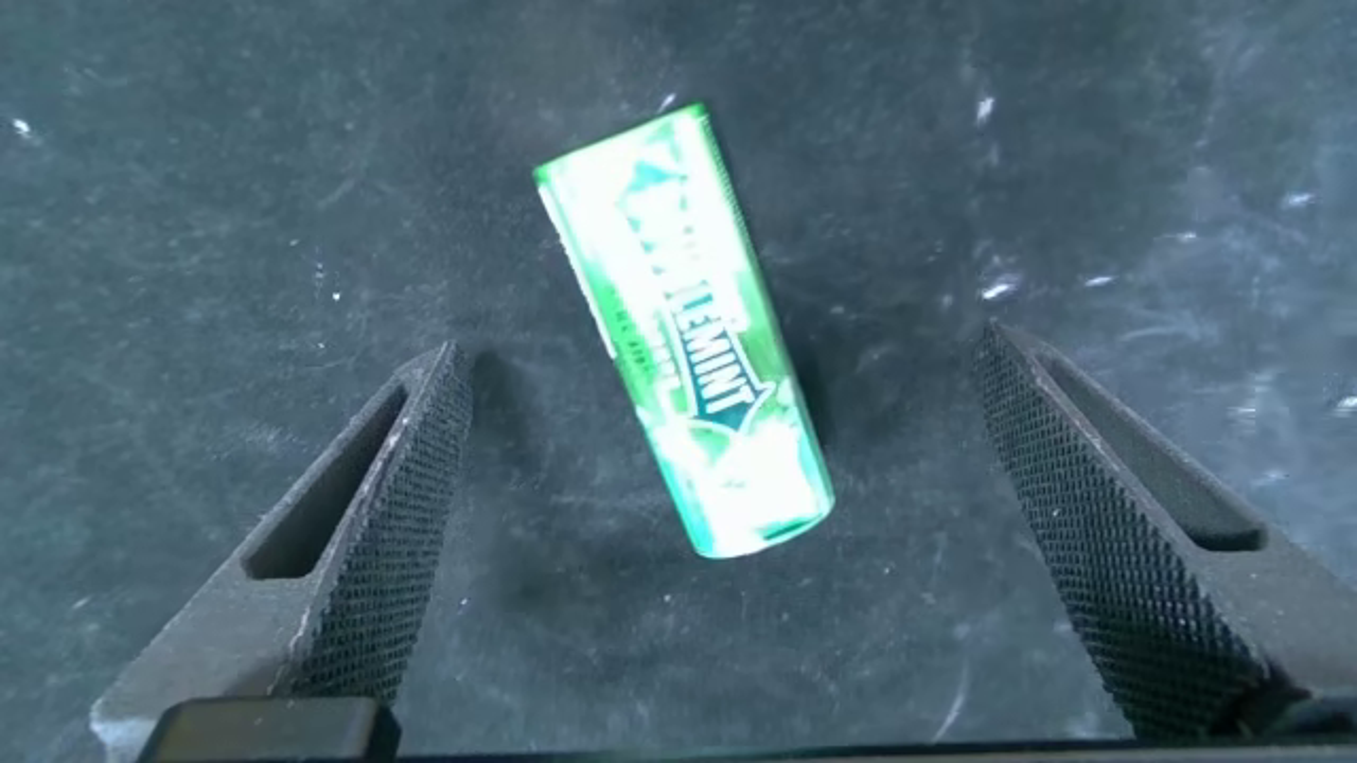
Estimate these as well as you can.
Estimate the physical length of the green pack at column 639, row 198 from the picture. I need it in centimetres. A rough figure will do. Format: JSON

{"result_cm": 8}

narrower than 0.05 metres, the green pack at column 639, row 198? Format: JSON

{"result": true}

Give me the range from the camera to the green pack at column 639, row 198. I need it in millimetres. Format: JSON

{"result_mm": 110}

